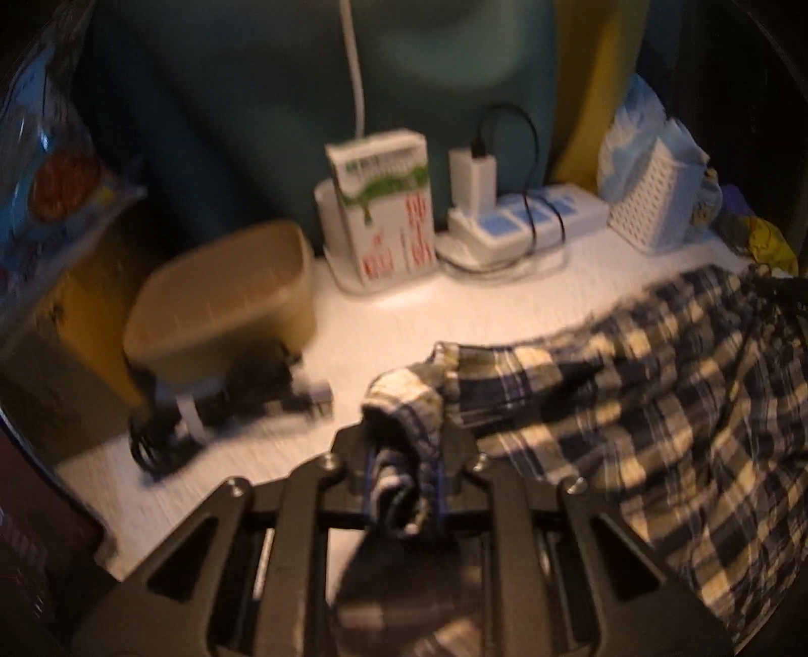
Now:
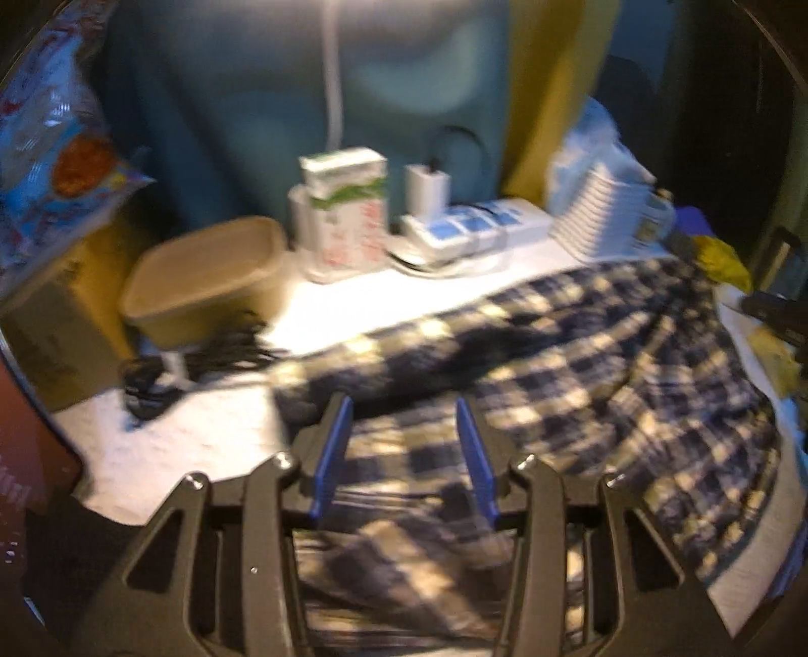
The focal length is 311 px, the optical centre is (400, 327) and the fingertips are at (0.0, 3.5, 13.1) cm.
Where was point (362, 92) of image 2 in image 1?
[391, 66]
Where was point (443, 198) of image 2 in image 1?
[493, 187]
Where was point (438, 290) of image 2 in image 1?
[499, 298]
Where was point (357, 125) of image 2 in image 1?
[387, 106]
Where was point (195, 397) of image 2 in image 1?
[219, 450]
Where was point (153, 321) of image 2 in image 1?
[163, 359]
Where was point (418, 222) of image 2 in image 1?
[468, 217]
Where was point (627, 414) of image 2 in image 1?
[724, 461]
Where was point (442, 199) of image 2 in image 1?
[493, 188]
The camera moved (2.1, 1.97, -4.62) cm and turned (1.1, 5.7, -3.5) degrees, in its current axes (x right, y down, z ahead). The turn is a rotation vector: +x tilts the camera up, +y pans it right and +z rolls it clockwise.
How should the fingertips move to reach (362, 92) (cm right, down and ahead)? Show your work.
In image 1: (391, 66)
Lens distortion: too large to triangulate
Depth by eye ≈ 21.7 cm
Right of the camera ≈ -3.4 cm
Down from the camera ≈ -20.9 cm
From the fingertips = (right, down, depth) − fingertips = (-3.4, -20.9, 21.7) − (0.0, 3.5, 13.1) = (-3.4, -24.4, 8.6) cm
Between the fingers? no
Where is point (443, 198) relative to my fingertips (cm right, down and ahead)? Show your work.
In image 1: (493, 187)
Lens distortion: too large to triangulate
Depth by eye ≈ 31.5 cm
Right of the camera ≈ 4.6 cm
Down from the camera ≈ -14.0 cm
From the fingertips = (right, down, depth) − fingertips = (4.6, -14.0, 31.5) − (0.0, 3.5, 13.1) = (4.6, -17.5, 18.4) cm
Between the fingers? no
